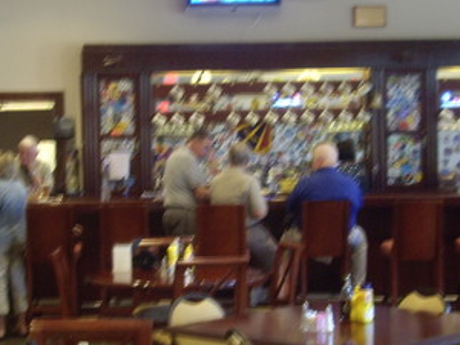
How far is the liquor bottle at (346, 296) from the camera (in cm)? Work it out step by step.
Endpoints: (349, 274), (342, 318)
Physical size: about 22.0 cm
Size in pixels = sqrt((349 - 342)^2 + (318 - 274)^2) = 45 px
Focal length: about 1080 px
Depth = focal length * physical size / size in pixels = 1080 * 22.0 / 45 = 528.0 cm
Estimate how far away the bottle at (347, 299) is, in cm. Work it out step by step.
Endpoints: (349, 275), (343, 318)
Physical size: about 21.8 cm
Size in pixels = sqrt((349 - 343)^2 + (318 - 275)^2) = 43 px
Depth = focal length * physical size / size in pixels = 1080 * 21.8 / 43 = 547.5 cm
